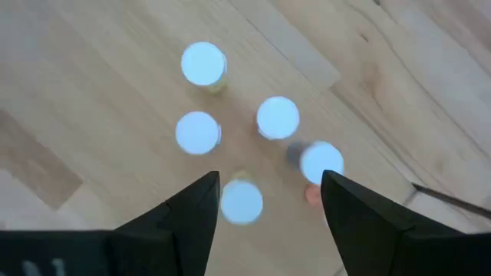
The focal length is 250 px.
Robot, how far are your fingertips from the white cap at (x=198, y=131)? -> It's 64 millimetres.
